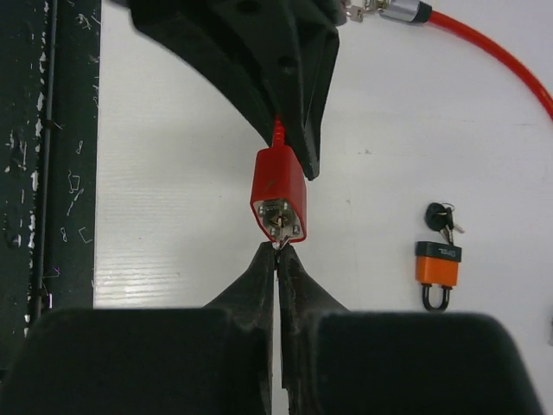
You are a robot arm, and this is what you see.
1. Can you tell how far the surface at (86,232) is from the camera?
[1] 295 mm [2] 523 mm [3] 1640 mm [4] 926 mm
1
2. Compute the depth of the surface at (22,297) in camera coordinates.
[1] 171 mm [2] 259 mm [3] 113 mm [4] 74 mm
2
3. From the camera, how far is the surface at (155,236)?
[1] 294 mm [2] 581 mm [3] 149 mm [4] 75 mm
1
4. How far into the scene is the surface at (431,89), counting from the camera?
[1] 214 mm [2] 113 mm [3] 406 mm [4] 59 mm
3
